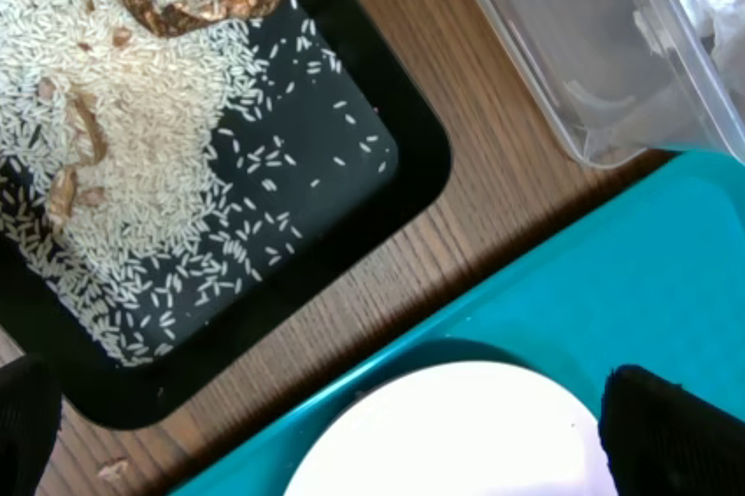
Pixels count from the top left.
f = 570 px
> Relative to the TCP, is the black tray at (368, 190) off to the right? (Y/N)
Y
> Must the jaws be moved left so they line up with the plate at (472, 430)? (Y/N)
N
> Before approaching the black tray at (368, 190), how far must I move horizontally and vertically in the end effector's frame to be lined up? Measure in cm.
1.7 right, then 5.1 down
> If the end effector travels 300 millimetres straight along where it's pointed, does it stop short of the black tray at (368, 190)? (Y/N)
N
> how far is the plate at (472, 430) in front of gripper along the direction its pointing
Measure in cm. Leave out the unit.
13.5
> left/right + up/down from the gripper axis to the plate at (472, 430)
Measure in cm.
7.1 right, then 16.8 down
